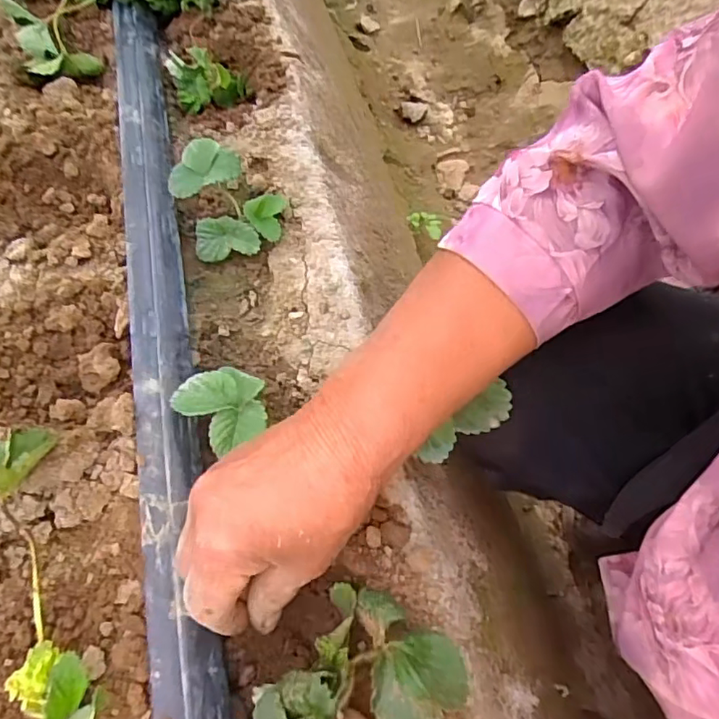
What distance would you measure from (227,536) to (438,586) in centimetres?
13.3

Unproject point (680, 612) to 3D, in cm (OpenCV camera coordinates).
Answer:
(17.0, 13.3, 30.0)

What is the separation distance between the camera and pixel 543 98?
862mm

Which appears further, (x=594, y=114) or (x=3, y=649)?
(x=3, y=649)

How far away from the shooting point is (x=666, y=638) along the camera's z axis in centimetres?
30.5

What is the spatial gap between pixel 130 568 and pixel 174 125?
0.364m

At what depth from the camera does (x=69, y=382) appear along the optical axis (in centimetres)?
39.8

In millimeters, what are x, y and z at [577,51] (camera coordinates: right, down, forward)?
(314, -444, 821)

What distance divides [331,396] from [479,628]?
173 millimetres

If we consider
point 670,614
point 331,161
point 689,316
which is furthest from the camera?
point 331,161

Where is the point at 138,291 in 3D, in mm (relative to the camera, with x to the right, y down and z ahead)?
(-150, -46, 386)

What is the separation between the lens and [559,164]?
0.886 ft

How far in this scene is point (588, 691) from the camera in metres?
0.513

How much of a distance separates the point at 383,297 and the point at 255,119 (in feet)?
0.641

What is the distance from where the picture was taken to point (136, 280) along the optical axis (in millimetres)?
390

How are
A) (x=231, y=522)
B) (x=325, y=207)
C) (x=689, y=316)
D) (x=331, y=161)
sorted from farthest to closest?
1. (x=331, y=161)
2. (x=325, y=207)
3. (x=689, y=316)
4. (x=231, y=522)

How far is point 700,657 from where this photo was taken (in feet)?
0.957

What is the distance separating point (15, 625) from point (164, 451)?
11.9 centimetres

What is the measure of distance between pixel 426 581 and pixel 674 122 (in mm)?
254

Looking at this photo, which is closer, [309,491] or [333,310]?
[309,491]

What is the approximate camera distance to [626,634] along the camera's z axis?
0.348m

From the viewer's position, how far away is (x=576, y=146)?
27.5 cm

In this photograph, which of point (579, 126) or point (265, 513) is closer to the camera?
point (265, 513)
